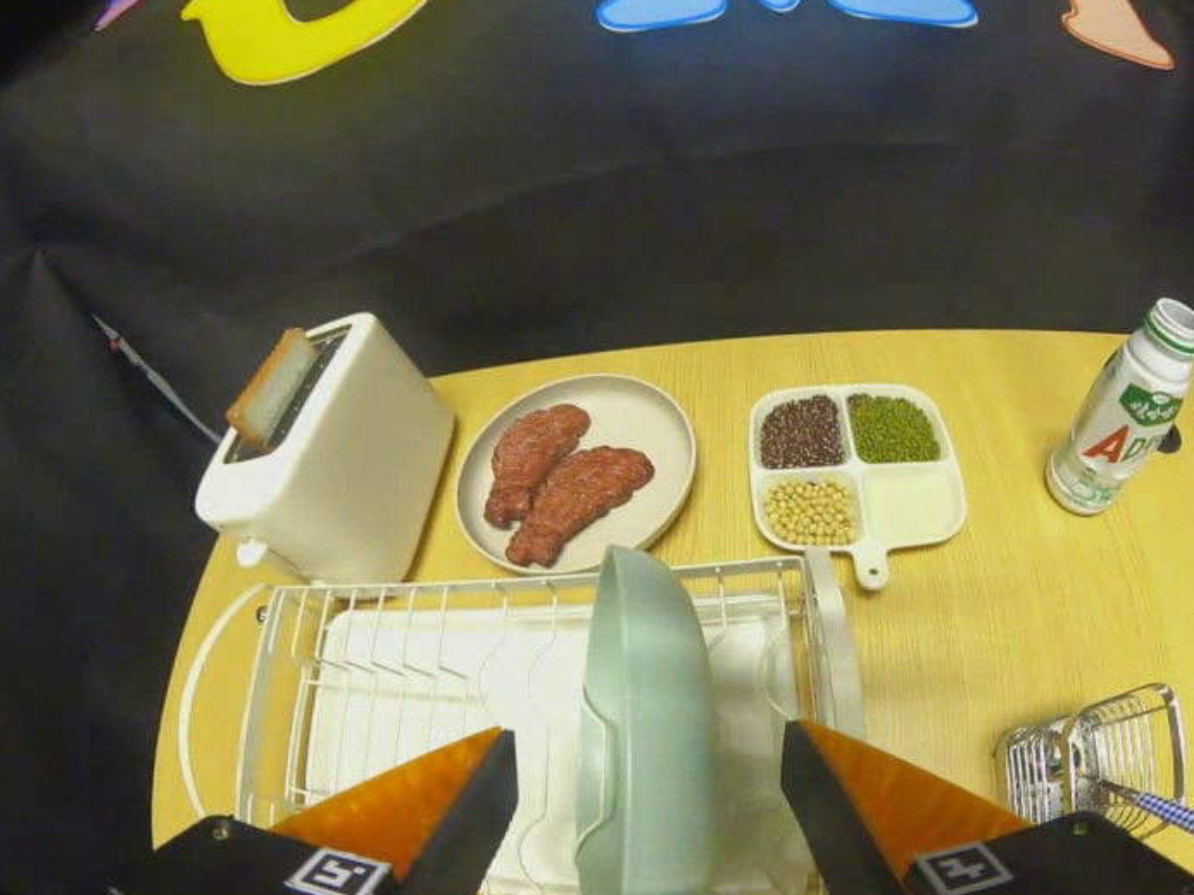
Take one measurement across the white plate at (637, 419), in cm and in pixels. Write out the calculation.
True size ~ 20.8 cm
Opposite edges: (459, 521), (691, 428)
Apparent size = sqrt((691 - 459)**2 + (521 - 428)**2) = 250 px
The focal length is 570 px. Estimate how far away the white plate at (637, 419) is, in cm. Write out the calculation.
Distance from the camera = focal length * true size / apparent size = 570 * 20.8 / 250 = 47.4 cm
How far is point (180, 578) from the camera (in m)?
0.668
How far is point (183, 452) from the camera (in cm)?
69.3
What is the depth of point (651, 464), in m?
0.443
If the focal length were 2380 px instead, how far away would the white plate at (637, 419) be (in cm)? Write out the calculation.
Distance from the camera = focal length * true size / apparent size = 2380 * 20.8 / 250 = 198.0 cm
